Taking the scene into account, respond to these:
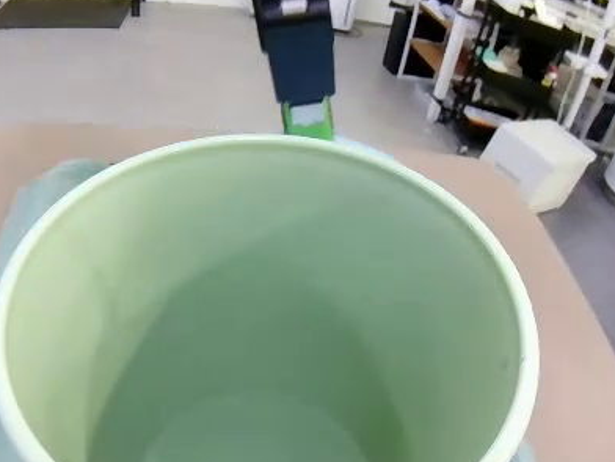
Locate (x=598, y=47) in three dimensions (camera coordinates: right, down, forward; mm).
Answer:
(1405, -901, 2409)

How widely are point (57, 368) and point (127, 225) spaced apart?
33 mm

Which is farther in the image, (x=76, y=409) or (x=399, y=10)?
(x=399, y=10)

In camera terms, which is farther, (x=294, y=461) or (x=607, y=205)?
(x=607, y=205)

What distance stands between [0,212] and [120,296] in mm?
331

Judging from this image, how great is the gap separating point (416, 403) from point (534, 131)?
2.33 m

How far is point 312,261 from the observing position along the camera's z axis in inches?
5.17

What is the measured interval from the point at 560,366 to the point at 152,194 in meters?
0.34

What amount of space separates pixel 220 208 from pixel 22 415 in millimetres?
67

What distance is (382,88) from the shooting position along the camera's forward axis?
2.91 m

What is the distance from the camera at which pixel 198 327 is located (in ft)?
0.45

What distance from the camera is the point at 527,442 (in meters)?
0.31

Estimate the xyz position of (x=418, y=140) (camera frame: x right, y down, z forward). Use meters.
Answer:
(0.503, -0.413, 2.537)

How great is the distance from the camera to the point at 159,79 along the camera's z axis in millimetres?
2580

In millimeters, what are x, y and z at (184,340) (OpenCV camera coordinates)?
(-31, 27, 137)

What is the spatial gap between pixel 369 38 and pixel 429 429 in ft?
12.11

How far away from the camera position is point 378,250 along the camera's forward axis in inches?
4.84

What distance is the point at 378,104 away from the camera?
2.76 metres

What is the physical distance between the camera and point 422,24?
9.904 ft

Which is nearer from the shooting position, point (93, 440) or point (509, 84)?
point (93, 440)

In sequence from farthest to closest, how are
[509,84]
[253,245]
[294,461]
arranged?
[509,84] → [294,461] → [253,245]

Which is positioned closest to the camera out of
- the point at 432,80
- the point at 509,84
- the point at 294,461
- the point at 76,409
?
the point at 76,409

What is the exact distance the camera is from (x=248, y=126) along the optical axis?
7.697ft
